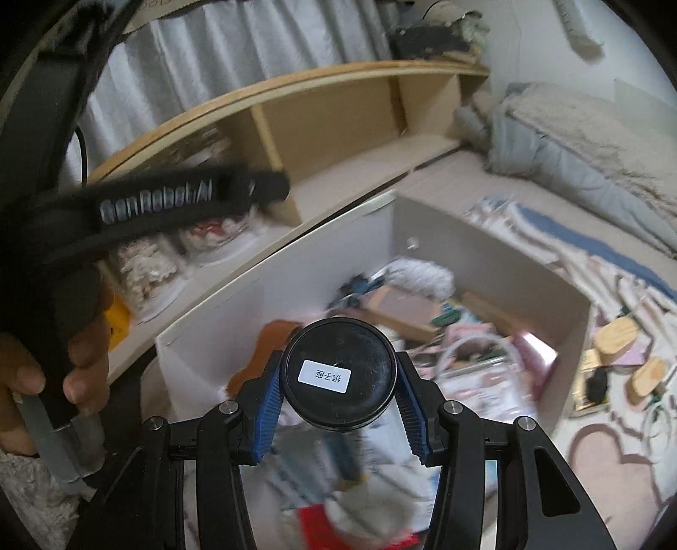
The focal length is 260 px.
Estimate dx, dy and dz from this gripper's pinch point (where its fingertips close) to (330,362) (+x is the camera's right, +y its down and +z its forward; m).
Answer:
(-0.005, -0.008, -0.028)

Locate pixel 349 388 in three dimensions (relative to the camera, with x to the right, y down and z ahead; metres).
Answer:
(0.003, 0.037, 0.094)

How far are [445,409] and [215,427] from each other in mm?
72

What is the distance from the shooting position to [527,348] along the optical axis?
0.196m

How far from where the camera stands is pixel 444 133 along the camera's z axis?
29.66 inches

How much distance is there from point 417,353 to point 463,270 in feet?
0.370

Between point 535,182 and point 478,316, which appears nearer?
point 478,316

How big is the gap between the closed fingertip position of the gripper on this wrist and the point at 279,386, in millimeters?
40

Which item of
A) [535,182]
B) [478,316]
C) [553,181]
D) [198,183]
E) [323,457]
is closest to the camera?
[198,183]

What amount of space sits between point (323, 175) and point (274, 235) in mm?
304

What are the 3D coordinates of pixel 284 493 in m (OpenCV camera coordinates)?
(-0.046, 0.168, 0.166)

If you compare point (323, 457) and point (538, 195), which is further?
point (538, 195)

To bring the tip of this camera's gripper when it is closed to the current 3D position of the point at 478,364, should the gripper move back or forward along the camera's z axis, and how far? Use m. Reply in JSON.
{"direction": "forward", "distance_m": 0.057}

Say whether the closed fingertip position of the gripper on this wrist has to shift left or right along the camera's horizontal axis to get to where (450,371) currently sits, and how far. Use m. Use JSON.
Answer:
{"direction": "right", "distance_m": 0.087}

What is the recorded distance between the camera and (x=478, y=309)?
273 millimetres

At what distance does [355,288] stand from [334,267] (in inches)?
1.37

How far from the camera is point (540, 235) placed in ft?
1.081

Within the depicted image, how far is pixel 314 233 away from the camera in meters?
0.250

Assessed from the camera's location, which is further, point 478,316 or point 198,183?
point 478,316

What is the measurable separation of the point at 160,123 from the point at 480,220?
0.751 meters

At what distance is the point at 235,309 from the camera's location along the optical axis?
0.230 meters

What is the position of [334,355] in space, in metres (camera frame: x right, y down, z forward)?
(-0.003, 0.026, 0.103)

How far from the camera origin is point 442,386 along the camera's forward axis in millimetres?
181

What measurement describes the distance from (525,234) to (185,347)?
0.483m

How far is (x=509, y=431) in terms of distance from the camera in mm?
64

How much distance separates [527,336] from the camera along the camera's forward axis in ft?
0.675

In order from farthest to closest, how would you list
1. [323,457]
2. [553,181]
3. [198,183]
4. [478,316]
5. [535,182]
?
[535,182] > [553,181] > [478,316] > [323,457] > [198,183]
